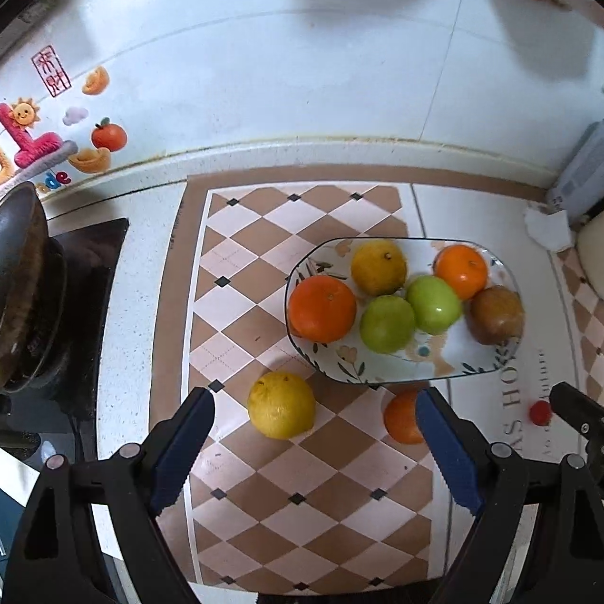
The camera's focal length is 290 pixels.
**Question:** After mirroring the image top-to-bottom, is the brownish fruit at 496,315 on the right or left side?
**Answer:** Right

**Question:** Of the two sideways gaps around the brownish fruit at 496,315, is the gap to the left border the smaller one?
**Answer:** No

**Question:** Measuring sideways from the oval floral plate at 453,366, which edge of the frame, left or right, could a ruler reach in the shortest distance?
**Answer:** Right

**Question:** To hide the part of the oval floral plate at 453,366, which half of the photo should you cover, the right or left?
**Answer:** Right

